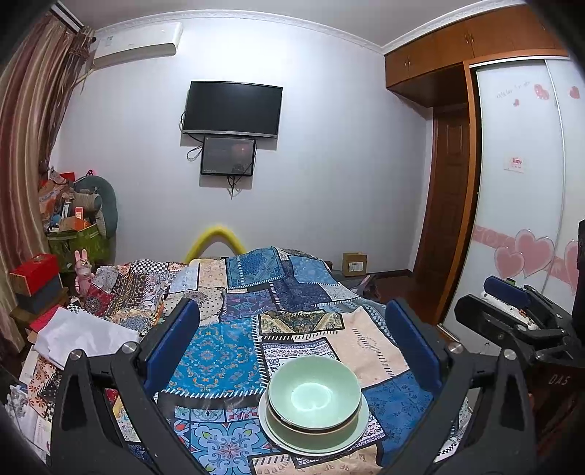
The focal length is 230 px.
Identify the one closer to the camera: point (249, 293) or point (305, 134).
Point (249, 293).
What distance separates point (340, 262) from the camera? [feet]
7.0 feet.
How far from point (340, 262) is point (249, 293)? [feet]
4.6 feet.
Is point (396, 264) further back in the scene than point (354, 384)? Reply YES or NO.
YES.
